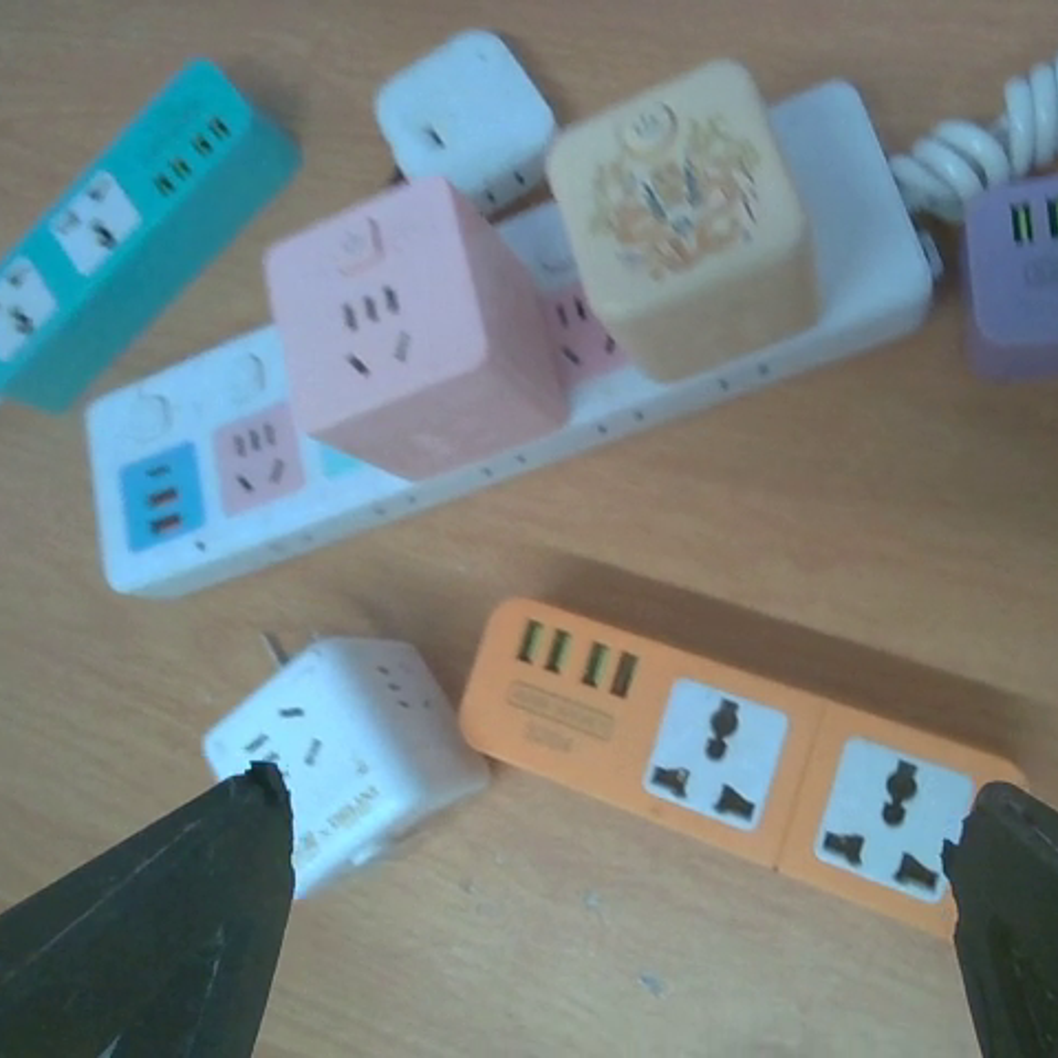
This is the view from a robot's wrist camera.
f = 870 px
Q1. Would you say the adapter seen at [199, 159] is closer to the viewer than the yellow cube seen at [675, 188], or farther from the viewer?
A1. farther

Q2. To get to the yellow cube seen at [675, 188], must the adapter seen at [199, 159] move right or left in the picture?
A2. right

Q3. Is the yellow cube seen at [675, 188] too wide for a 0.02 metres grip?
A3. yes

